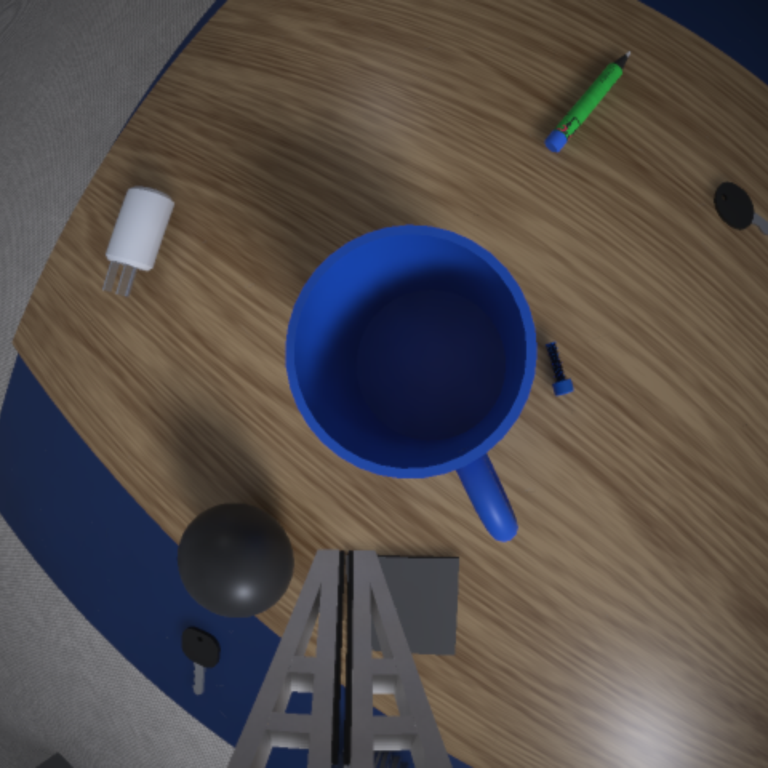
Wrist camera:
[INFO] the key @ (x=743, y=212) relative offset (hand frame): Right: 20.4cm, up: 8.2cm and forward: 12.1cm.
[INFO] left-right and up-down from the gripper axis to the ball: Left: 4.7cm and down: 7.3cm.
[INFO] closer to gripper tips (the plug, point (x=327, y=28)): The plug.
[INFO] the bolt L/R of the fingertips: Right.
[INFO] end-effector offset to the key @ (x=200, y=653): Left: 9.2cm, down: 18.6cm and forward: 7.1cm.
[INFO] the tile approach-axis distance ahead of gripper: 7.0cm.
